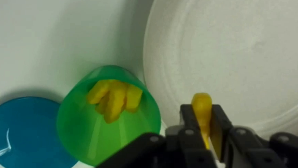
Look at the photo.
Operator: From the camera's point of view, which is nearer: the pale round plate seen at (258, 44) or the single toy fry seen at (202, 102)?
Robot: single toy fry
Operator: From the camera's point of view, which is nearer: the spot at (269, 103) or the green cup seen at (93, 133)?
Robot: green cup seen at (93, 133)
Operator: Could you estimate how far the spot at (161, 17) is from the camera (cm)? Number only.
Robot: 22.8
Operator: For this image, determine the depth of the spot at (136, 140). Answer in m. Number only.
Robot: 0.120
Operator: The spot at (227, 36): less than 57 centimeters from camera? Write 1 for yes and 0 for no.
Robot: 1
